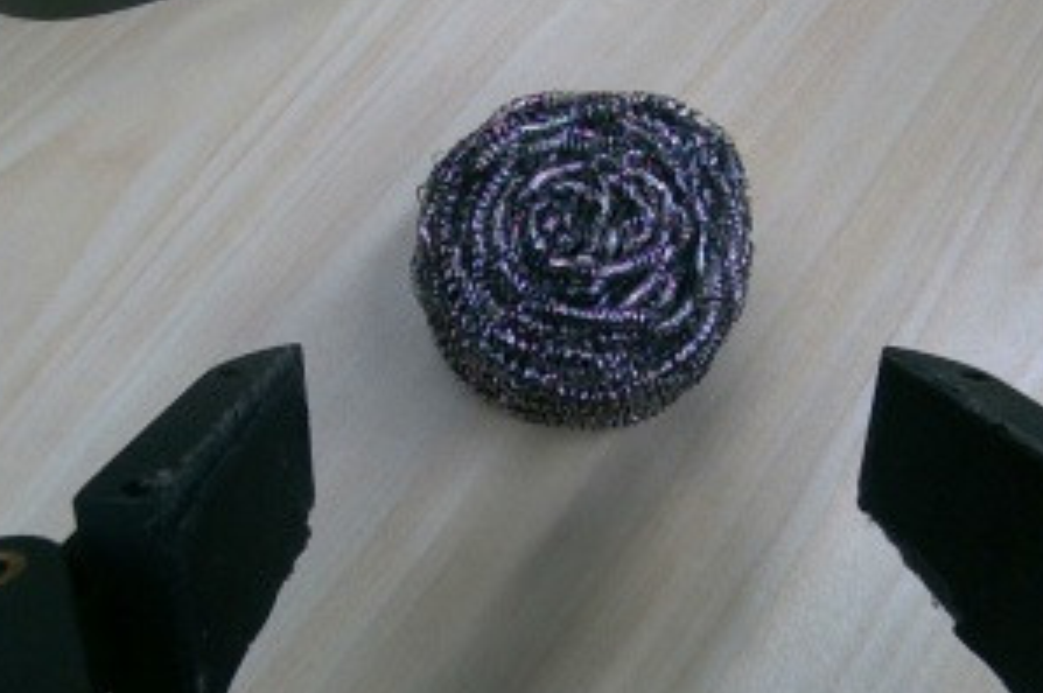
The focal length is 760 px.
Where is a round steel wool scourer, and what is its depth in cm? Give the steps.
Pixel: (586, 222)
Edges: (414, 259), (750, 259)
Span in the image = 750 - 414 = 336 px
Physical span ≈ 5.4 cm
Distance from the camera = focal length × physical span / span in the image = 760 × 5.4 / 336 = 12.2 cm
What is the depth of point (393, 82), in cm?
17.3
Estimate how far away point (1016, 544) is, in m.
0.07
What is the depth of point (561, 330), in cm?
11.6
